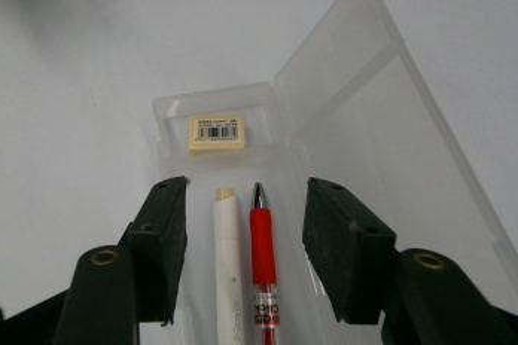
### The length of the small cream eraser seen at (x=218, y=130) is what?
~32 millimeters

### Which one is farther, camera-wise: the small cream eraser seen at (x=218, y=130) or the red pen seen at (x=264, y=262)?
The small cream eraser

